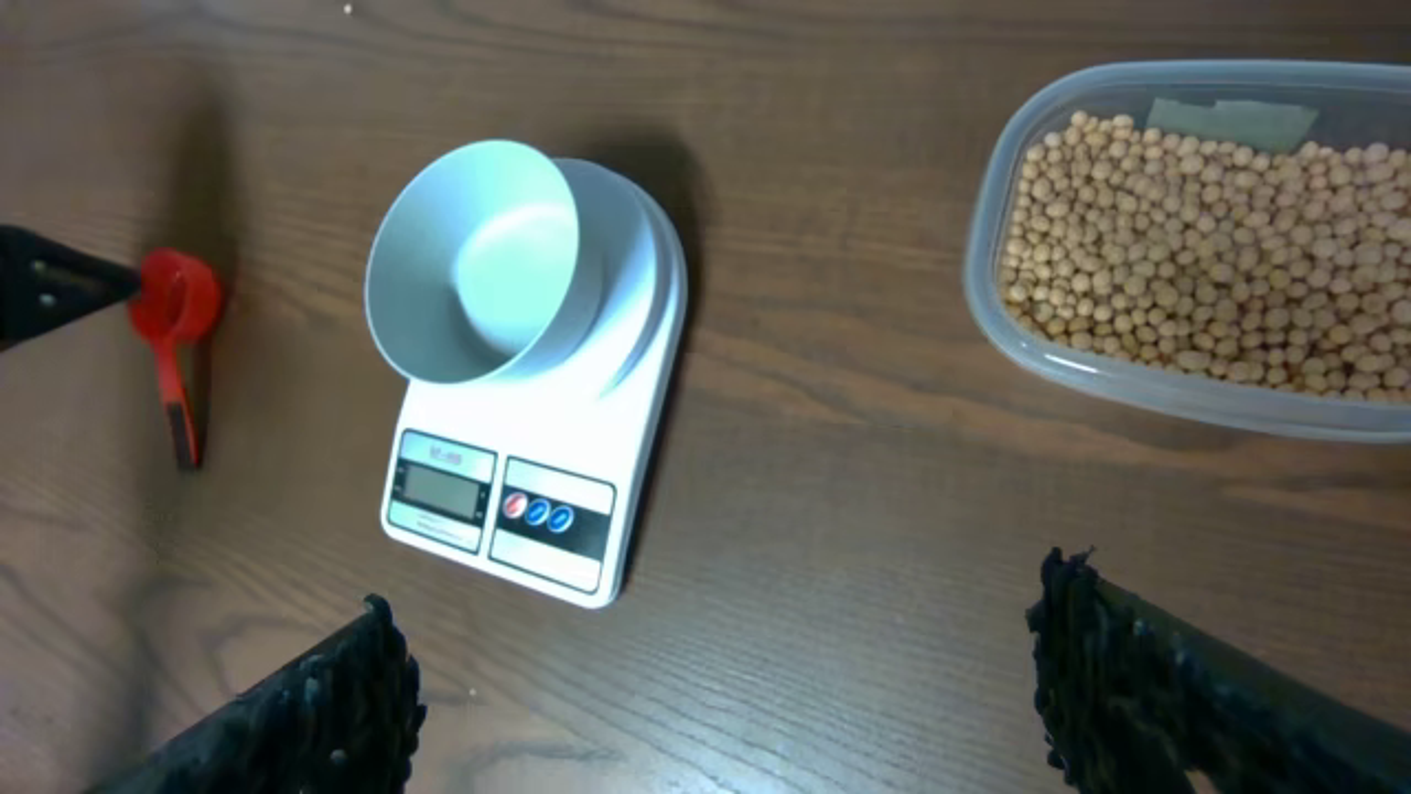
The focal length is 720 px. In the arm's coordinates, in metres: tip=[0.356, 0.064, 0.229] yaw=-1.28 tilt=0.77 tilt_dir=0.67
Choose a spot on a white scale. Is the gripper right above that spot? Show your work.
White scale: pixel (521, 451)
Going straight down, the gripper lands at: (886, 615)
Offset right in the picture ≈ -0.177 m
Offset up in the picture ≈ 0.079 m
Picture right, in the arm's axes = (cos(yaw), sin(yaw)) = (cos(-1.28), sin(-1.28)) = (0.287, -0.958)
Picture up, in the arm's axes = (-sin(yaw), cos(yaw)) = (0.958, 0.287)
Move = offset right * picture right + offset up * picture up = -0.177 * (0.287, -0.958) + 0.079 * (0.958, 0.287) = (0.025, 0.192) m
New position = tip + move = (0.356, 0.064) + (0.025, 0.192) = (0.381, 0.256) m
Length of the move = sqrt(0.025^2 + 0.192^2) = 0.194 m
Lined up (within 0.02 m)? 0.194 >= 0.02, so no
